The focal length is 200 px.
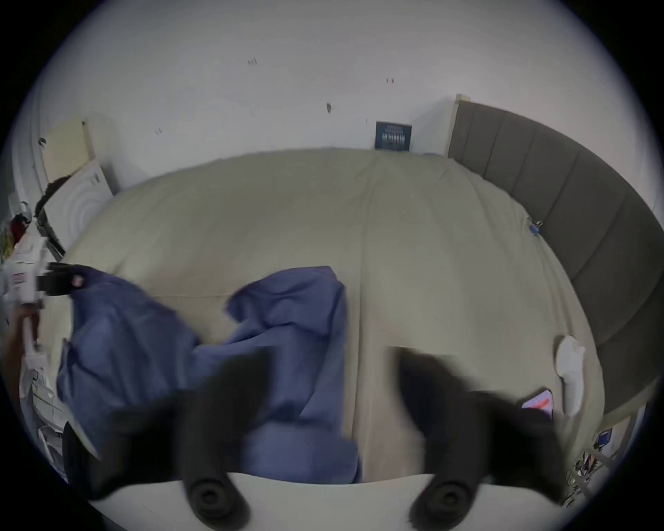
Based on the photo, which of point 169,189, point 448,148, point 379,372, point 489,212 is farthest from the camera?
point 448,148

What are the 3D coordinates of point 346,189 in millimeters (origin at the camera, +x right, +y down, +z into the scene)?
(30, -167, 413)

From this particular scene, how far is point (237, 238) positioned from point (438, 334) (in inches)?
12.90

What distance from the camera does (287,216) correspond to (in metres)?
0.344

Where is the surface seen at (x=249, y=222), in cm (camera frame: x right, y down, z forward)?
(-15.1, -8.0, 33.4)

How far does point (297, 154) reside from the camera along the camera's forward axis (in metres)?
0.627

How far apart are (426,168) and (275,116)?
69.2 centimetres

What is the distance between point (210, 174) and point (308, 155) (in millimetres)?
346

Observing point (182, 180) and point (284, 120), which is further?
point (284, 120)

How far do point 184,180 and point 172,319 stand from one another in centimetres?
58.7

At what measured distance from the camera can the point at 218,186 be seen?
454mm

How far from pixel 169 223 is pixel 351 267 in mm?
418

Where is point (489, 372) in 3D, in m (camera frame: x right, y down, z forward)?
(0.187, 0.128, 0.161)

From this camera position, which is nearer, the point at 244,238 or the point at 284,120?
the point at 244,238

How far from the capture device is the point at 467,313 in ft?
0.705

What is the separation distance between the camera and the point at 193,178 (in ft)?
1.721

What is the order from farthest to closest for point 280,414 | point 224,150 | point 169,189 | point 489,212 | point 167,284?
point 224,150 → point 169,189 → point 489,212 → point 167,284 → point 280,414

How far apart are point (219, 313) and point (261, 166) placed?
50.5cm

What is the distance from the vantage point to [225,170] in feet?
1.780

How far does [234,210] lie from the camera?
0.362 m

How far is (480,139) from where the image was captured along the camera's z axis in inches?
18.73

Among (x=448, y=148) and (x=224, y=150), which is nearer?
(x=448, y=148)

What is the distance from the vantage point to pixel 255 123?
71.9 cm
